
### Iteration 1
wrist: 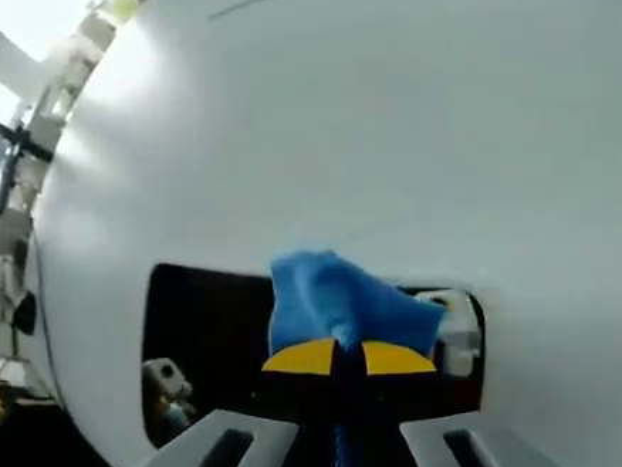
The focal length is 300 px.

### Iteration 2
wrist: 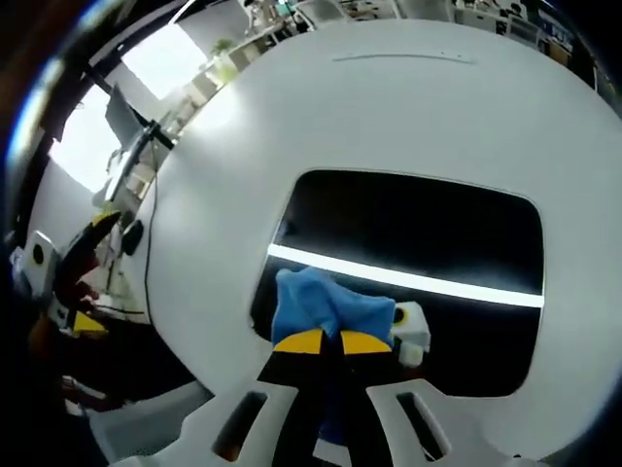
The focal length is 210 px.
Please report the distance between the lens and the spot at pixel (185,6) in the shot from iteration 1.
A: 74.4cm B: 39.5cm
B: 39.5cm
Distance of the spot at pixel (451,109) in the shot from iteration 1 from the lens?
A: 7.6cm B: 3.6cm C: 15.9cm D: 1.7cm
C: 15.9cm

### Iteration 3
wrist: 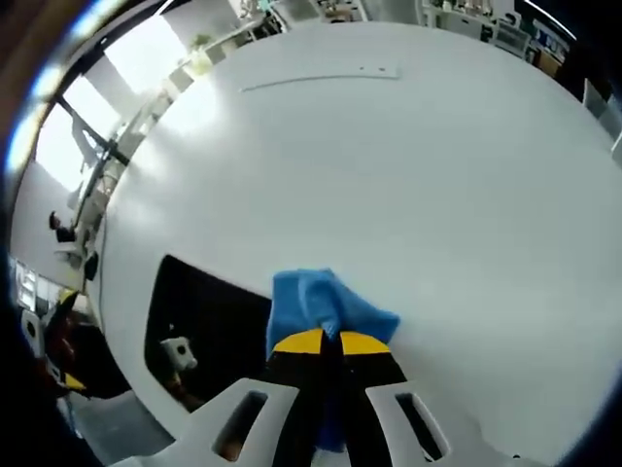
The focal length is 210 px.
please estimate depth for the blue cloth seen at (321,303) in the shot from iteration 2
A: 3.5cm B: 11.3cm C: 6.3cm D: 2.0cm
B: 11.3cm
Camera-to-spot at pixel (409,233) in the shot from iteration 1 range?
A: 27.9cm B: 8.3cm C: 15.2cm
C: 15.2cm
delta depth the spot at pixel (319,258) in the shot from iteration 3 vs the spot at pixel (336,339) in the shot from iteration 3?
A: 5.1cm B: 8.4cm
A: 5.1cm
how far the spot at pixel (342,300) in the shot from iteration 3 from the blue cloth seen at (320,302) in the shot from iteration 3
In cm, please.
1.2cm.
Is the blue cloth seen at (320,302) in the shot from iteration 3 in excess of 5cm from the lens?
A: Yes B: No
A: Yes
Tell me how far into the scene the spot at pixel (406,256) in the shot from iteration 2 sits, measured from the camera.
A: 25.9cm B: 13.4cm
B: 13.4cm
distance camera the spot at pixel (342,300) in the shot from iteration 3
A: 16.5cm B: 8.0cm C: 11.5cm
C: 11.5cm
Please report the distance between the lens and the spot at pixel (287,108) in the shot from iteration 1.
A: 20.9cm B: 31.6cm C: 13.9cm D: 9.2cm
A: 20.9cm
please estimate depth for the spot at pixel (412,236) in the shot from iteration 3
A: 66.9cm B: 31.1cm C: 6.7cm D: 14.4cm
D: 14.4cm
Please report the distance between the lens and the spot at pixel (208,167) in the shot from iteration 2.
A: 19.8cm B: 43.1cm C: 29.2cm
C: 29.2cm
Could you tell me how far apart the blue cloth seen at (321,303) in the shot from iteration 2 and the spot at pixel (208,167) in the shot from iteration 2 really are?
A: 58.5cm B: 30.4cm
B: 30.4cm
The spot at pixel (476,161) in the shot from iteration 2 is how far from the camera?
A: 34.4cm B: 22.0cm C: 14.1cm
C: 14.1cm
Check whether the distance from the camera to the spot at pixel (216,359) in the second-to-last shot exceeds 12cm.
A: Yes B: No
A: Yes
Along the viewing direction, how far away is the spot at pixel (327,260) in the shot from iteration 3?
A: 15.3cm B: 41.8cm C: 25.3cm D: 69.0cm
A: 15.3cm
